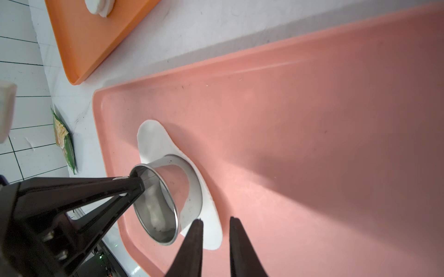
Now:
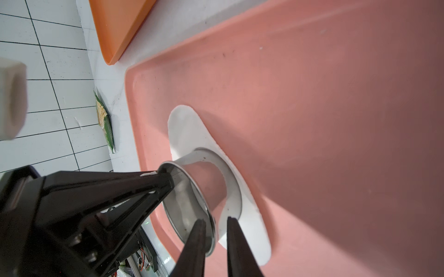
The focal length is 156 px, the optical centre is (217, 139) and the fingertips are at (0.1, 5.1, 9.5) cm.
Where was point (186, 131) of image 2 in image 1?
[155, 141]
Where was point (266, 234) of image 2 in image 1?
[219, 221]
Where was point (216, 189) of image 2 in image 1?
[180, 185]
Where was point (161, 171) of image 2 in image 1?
[133, 175]
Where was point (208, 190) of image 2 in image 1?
[174, 186]
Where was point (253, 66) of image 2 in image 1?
[203, 97]
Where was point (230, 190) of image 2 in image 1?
[192, 185]
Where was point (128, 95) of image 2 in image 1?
[96, 114]
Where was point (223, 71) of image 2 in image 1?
[182, 98]
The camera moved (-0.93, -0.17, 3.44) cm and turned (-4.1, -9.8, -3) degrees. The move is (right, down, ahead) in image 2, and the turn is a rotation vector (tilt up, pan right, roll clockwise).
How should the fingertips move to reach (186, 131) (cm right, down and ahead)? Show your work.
Match in image 1: (155, 141)
Lens distortion: small
Without the rotation = (155, 141) rotated by (4.1, 9.8, 3) degrees = (184, 128)
Disparity in y = 128 - 131 = -3 px, too small to triangulate
Estimated depth ≈ 15.5 cm
Right of the camera = (x - centre x) · depth / focal length = (186 - 217) · 15.5 / 156 = -3.1 cm
Down from the camera = (y - centre y) · depth / focal length = (131 - 139) · 15.5 / 156 = -0.8 cm
Offset = (right, down, depth) - fingertips = (-3.1, -0.8, 15.5) - (0.1, 5.1, 9.5) = (-3.2, -5.9, 6.0) cm
Is that point where the fingertips would close? no
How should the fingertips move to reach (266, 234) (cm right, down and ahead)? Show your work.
Match in image 1: (219, 221)
Lens distortion: small
Without the rotation = (219, 221) rotated by (4.1, 9.8, 3) degrees = (242, 209)
Disparity in y = 209 - 234 = -25 px
Pixels from centre = 209 - 139 = 70 px
Depth = (focal length · move down - pixels from centre · move ahead) / disparity = (156 · (-0.17) - 70 · 3.44) / (-25) = (-26.52 - 240.8) / (-25) = -267.32 / (-25) = 10.7 cm
Right of the camera ≈ 3.4 cm
Down from the camera ≈ 6.1 cm
Offset = (right, down, depth) - fingertips = (3.4, 6.1, 10.7) - (0.1, 5.1, 9.5) = (3.3, 1.0, 1.2) cm
Is that point where the fingertips would close? maybe
